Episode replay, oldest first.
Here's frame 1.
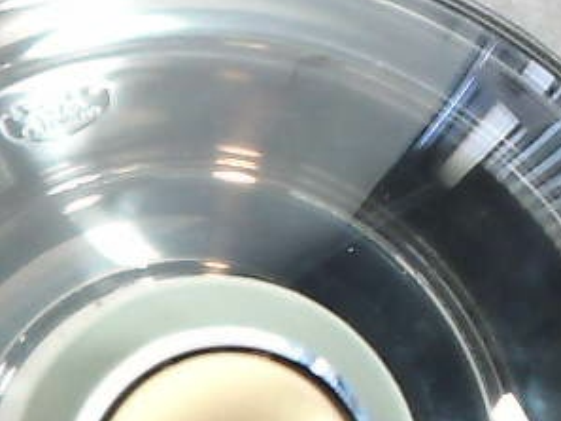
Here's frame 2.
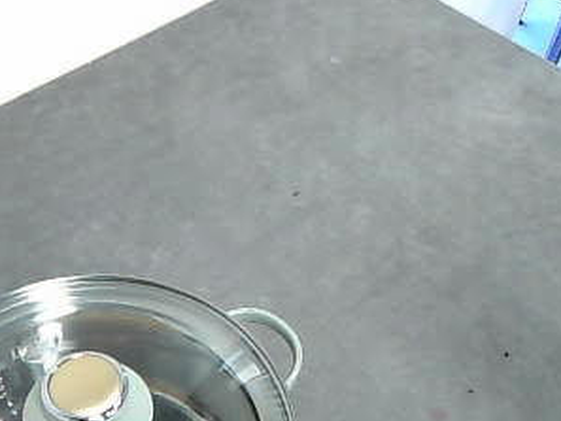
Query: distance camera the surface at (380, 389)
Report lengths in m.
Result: 0.688 m
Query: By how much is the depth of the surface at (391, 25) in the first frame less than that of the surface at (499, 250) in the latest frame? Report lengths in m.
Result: 0.627 m
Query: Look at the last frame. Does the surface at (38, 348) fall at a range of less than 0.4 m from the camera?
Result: no
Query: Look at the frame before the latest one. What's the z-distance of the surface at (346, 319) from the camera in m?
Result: 0.193 m
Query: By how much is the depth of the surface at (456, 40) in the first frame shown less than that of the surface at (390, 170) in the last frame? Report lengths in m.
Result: 0.685 m
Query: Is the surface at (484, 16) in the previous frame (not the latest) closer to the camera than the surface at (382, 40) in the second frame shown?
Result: yes
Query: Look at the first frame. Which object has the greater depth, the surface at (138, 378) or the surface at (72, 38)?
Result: the surface at (72, 38)
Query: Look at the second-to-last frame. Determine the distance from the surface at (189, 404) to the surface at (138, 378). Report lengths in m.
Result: 0.008 m
